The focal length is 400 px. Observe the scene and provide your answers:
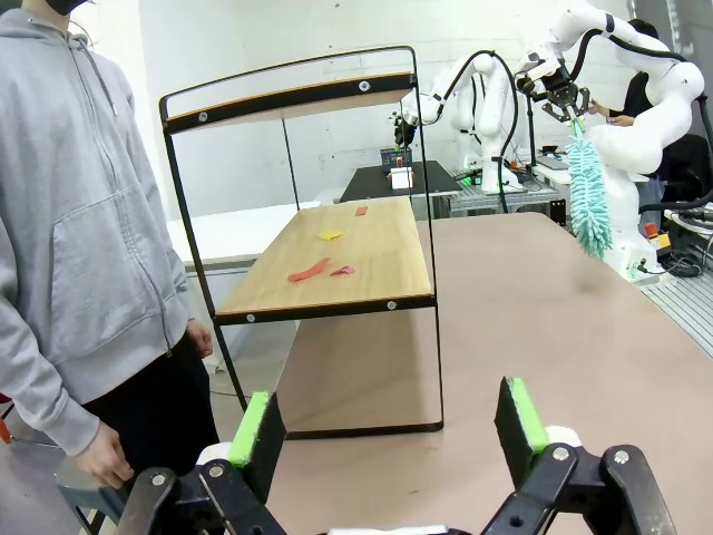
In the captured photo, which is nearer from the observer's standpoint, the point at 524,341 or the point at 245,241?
the point at 524,341

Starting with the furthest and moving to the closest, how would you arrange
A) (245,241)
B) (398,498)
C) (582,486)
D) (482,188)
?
(482,188) > (245,241) > (398,498) > (582,486)

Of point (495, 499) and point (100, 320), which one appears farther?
point (100, 320)

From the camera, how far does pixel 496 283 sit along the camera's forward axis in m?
0.700

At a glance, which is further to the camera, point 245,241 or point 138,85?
point 138,85

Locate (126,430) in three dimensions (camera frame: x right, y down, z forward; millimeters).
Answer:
(-368, 250, 537)

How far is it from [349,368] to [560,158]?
250.2 cm

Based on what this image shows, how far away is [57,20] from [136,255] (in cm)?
39.1

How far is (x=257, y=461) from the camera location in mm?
111

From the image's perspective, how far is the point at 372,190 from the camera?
2.117 m

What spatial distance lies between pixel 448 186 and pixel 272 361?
1.339 m

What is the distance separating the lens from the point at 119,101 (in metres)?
0.543

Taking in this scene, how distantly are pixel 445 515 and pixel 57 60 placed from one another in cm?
70.1

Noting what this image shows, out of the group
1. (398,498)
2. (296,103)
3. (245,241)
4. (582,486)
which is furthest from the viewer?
(245,241)

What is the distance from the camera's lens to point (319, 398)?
1.560ft

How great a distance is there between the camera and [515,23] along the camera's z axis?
9.846 ft

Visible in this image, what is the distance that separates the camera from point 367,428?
409mm

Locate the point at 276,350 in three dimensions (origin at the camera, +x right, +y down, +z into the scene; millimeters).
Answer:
(-464, 442, 2274)

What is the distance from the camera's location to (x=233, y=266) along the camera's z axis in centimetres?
110.9

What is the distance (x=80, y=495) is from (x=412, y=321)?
1.091 m

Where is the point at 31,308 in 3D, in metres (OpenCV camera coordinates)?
(-0.403, 0.042, 0.383)

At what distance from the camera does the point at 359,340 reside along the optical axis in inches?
23.14

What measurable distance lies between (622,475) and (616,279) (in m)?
0.703
